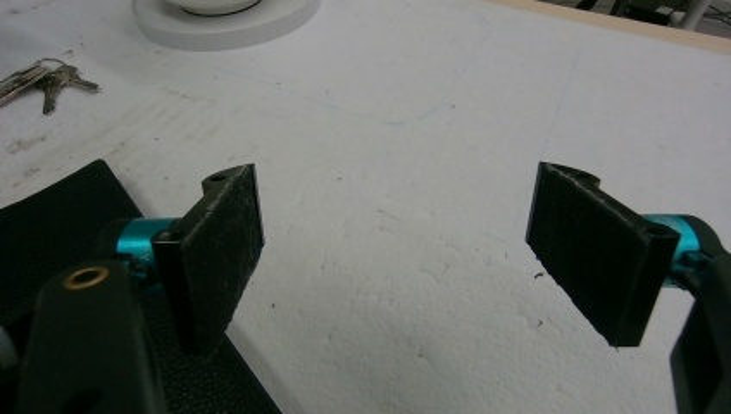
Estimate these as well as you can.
1. Which one's further back, the black case located at [52, 214] or the point at [569, 259]?
black case located at [52, 214]
2. Estimate the camera's range to the point at [26, 71]. In millimetres, please.
286
3. From where this photo was taken, how far away is the point at [242, 88] (millimetres)?
268
4. As seen in the photo, which lies farther from the camera: the point at [626, 354] or the point at [354, 100]?
point at [354, 100]
5. Tell me how far into the scene the point at [19, 245] sits, measured from the camera. In millimetres, please.
171
6. Based on this photo, what's the distance between the black case located at [52, 214] and the point at [569, 259] (millimetres)?
220
7. Given 300 millimeters, is the point at [31, 169] nearer the camera than that? (Y/N)
Y
